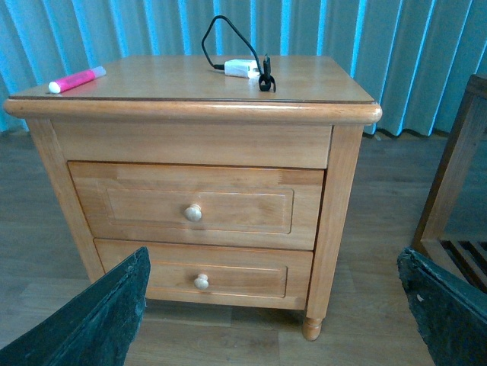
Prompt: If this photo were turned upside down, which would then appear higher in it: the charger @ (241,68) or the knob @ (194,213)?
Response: The knob.

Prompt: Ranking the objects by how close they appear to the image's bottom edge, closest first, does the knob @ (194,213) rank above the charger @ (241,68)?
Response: Yes.

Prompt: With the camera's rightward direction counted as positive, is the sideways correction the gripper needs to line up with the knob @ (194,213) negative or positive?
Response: Negative.

